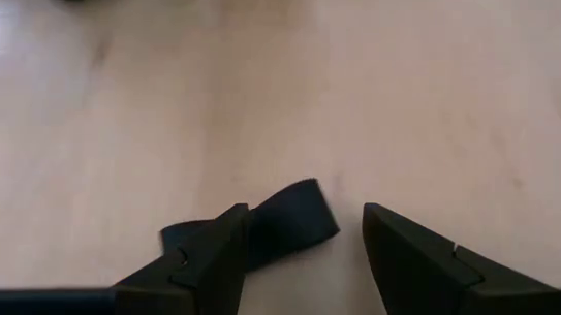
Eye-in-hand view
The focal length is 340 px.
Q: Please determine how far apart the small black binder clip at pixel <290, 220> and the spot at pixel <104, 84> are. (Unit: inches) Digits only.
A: 4
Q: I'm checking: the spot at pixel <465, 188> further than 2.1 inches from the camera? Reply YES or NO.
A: YES.
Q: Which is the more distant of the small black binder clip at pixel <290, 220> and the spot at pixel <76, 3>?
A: spot at pixel <76, 3>
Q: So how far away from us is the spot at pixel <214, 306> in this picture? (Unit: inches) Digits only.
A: 3
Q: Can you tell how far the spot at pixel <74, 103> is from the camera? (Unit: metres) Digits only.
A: 0.14
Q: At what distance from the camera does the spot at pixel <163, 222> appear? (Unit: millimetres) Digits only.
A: 118
